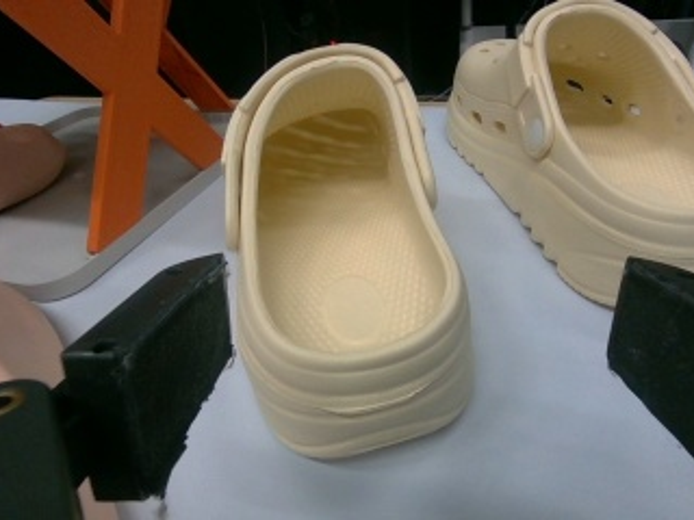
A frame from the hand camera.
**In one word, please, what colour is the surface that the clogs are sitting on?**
White

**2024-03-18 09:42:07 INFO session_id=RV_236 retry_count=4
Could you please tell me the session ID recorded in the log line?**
The session ID is RV_236.

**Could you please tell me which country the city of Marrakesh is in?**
Morocco

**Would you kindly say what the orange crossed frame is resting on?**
A grey tray

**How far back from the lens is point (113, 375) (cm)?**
About 6.5 cm.

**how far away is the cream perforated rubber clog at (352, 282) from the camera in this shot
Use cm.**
About 19.3 cm.

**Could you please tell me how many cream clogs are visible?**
There are two cream clogs.

